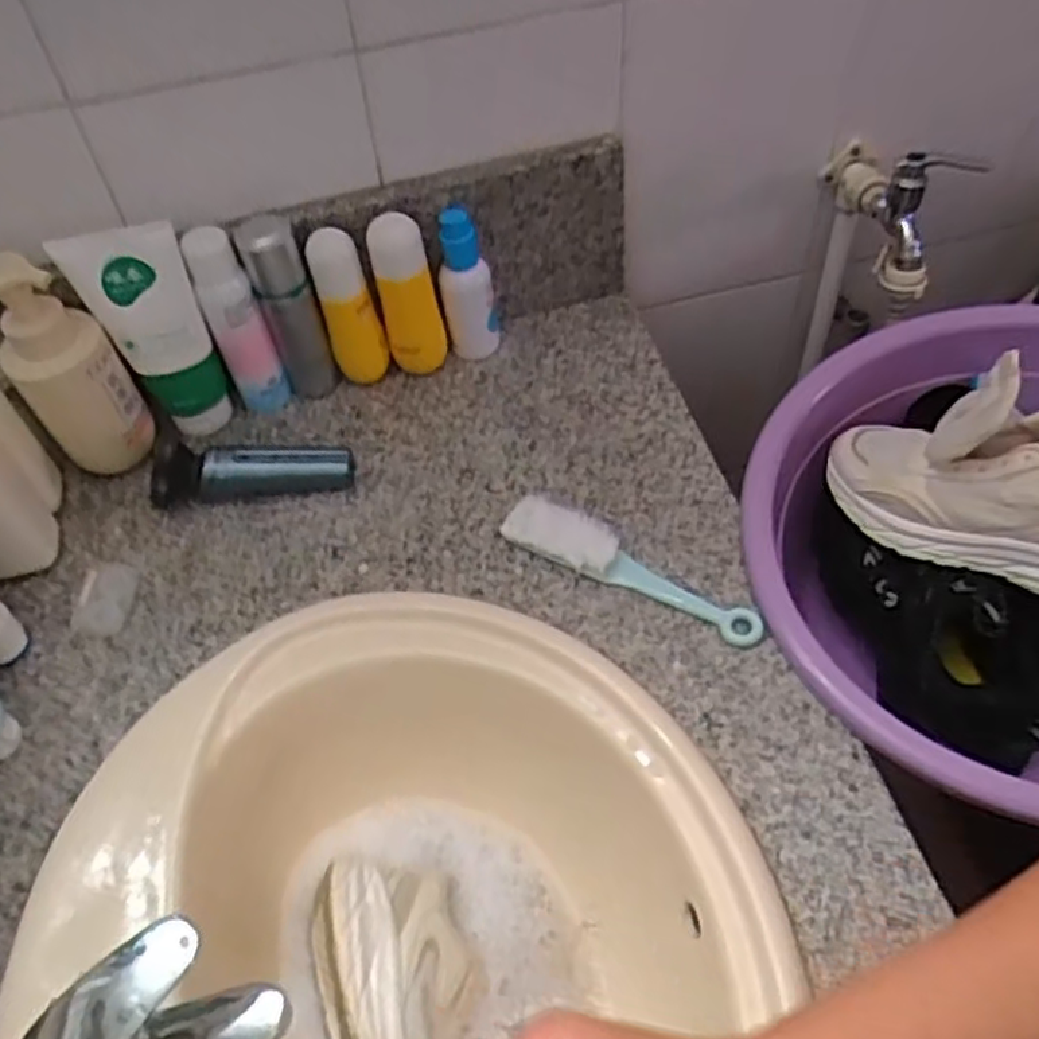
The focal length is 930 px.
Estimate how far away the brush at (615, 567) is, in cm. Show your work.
Edges: (511, 511), (764, 629)
True span across the view ≈ 20.7 cm
Span in the image = sqrt((764 - 511)^2 + (629 - 511)^2) = 279 px
Depth = focal length * true span / span in the image = 930 * 20.7 / 279 = 69.0 cm
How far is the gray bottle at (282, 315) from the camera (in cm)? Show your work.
Edges: (253, 216), (326, 395)
True span across the view ≈ 16.1 cm
Span in the image = sqrt((326 - 253)^2 + (395 - 216)^2) = 193 px
Depth = focal length * true span / span in the image = 930 * 16.1 / 193 = 77.6 cm
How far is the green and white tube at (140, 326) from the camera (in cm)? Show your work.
Edges: (82, 234), (225, 425)
True span across the view ≈ 19.0 cm
Span in the image = sqrt((225 - 82)^2 + (425 - 234)^2) = 239 px
Depth = focal length * true span / span in the image = 930 * 19.0 / 239 = 73.9 cm
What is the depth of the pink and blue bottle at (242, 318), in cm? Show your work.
Edges: (196, 226), (273, 413)
True span across the view ≈ 16.6 cm
Span in the image = sqrt((273 - 196)^2 + (413 - 226)^2) = 202 px
Depth = focal length * true span / span in the image = 930 * 16.6 / 202 = 76.4 cm
